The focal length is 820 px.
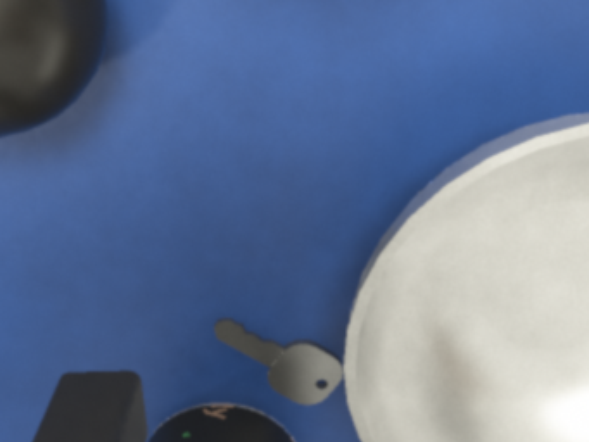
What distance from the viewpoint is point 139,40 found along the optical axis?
0.221m

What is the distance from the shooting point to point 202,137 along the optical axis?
234mm

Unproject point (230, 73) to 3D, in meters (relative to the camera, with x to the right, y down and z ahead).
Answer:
(-0.017, -0.041, 0.225)

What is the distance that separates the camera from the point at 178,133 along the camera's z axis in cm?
23.3

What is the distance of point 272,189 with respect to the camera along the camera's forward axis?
0.241 meters

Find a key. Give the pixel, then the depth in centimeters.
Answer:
[287,361], 26.6 centimeters

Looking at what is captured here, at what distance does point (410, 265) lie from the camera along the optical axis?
23.7 centimetres

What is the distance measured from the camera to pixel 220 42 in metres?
0.221

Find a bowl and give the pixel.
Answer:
[586, 320]

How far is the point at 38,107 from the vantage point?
183 millimetres

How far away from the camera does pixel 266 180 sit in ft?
0.787
